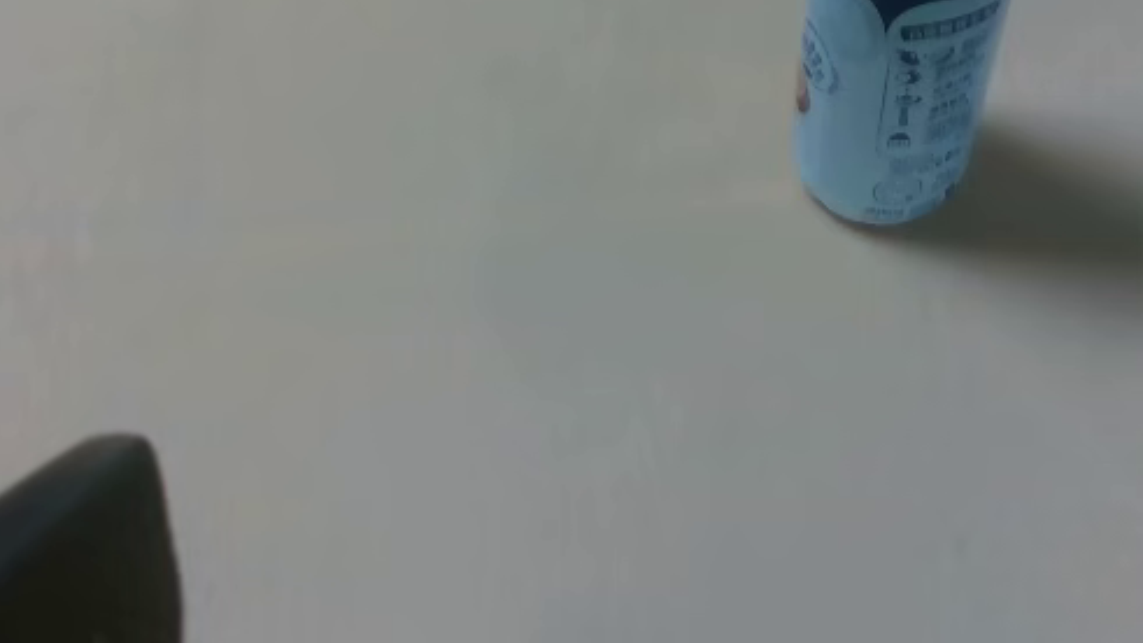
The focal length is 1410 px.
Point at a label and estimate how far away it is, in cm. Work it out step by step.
Location: (888, 94)
Opposite edges: (802, 79), (982, 105)
Span in pixels = √((982 - 802)² + (105 - 79)²) = 182 px
Real span ≈ 4.7 cm
Depth = focal length × real span / span in pixels = 1410 × 4.7 / 182 = 36.4 cm
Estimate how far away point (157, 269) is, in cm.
39.4
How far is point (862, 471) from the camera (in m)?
0.36
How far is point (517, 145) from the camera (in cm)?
41.5
